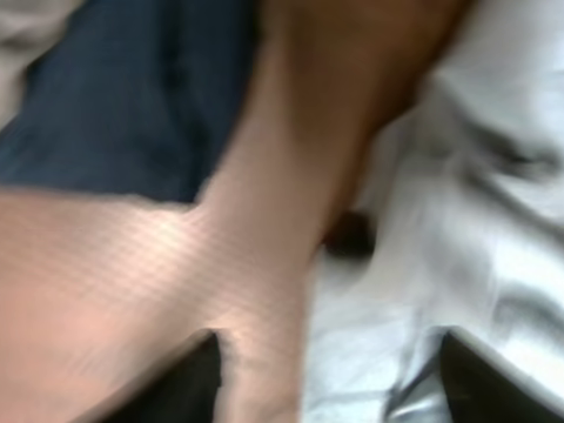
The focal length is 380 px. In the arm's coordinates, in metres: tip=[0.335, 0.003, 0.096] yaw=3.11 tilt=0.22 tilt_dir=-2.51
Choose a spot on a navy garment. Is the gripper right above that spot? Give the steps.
Navy garment: at (120, 128)
Where the gripper would land: (292, 210)
Offset right in the picture ≈ -0.065 m
Offset up in the picture ≈ 0.047 m
Picture right, in the arm's axes = (cos(yaw), sin(yaw)) = (cos(3.11), sin(3.11)) = (-1.000, 0.032)
Picture up, in the arm's axes = (-sin(yaw), cos(yaw)) = (-0.032, -1.000)
Move = offset right · picture right + offset up · picture up = -0.065 · (-1.000, 0.032) + 0.047 · (-0.032, -1.000) = (0.063, -0.049) m
New position = tip + move = (0.335, 0.003) + (0.063, -0.049) = (0.398, -0.046) m
Distance to move = √(0.063² + (-0.049)²) = 0.080 m
Lined up (within 0.02 m)? 0.080 ≥ 0.02, so no
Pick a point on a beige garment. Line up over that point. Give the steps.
Beige garment: at (7, 31)
Where the gripper would land: (292, 210)
Offset right in the picture ≈ -0.088 m
Offset up in the picture ≈ 0.077 m
Picture right, in the arm's axes = (cos(yaw), sin(yaw)) = (cos(3.11), sin(3.11)) = (-1.000, 0.032)
Picture up, in the arm's axes = (-sin(yaw), cos(yaw)) = (-0.032, -1.000)
Move = offset right · picture right + offset up · picture up = -0.088 · (-1.000, 0.032) + 0.077 · (-0.032, -1.000) = (0.086, -0.080) m
New position = tip + move = (0.335, 0.003) + (0.086, -0.080) = (0.421, -0.077) m
Distance to move = √(0.086² + (-0.080)²) = 0.117 m
Lined up before the move (within 0.02 m)? 0.117 ≥ 0.02, so no
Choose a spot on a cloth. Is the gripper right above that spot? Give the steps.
Cloth: at (537, 253)
Where the gripper would land: (292, 210)
Offset right in the picture ≈ 0.141 m
Offset up in the picture ≈ -0.030 m
Picture right, in the arm's axes = (cos(yaw), sin(yaw)) = (cos(3.11), sin(3.11)) = (-1.000, 0.032)
Picture up, in the arm's axes = (-sin(yaw), cos(yaw)) = (-0.032, -1.000)
Move = offset right · picture right + offset up · picture up = 0.141 · (-1.000, 0.032) + (-0.030) · (-0.032, -1.000) = (-0.140, 0.035) m
New position = tip + move = (0.335, 0.003) + (-0.140, 0.035) = (0.195, 0.038) m
Distance to move = √((-0.140)² + 0.035²) = 0.144 m
Lined up (within 0.02 m)? 0.144 ≥ 0.02, so no
